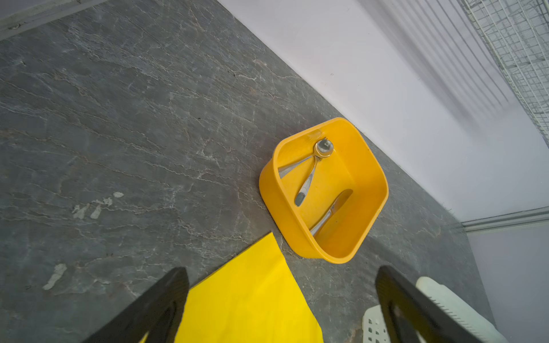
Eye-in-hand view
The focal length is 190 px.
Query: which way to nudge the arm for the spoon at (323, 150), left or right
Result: Right
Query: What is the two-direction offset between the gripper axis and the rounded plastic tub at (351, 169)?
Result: 16.2 cm right; 9.8 cm down
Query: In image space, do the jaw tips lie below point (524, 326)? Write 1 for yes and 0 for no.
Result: 0
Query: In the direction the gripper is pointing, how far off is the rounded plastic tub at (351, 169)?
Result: ~30.2 cm
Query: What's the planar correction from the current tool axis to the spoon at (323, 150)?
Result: 9.4 cm right; 5.3 cm down
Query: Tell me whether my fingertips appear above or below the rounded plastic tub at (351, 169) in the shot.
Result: Below
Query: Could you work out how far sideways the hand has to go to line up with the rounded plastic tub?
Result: 16.2 cm right
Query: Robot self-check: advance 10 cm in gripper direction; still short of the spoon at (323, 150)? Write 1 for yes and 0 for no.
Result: 1
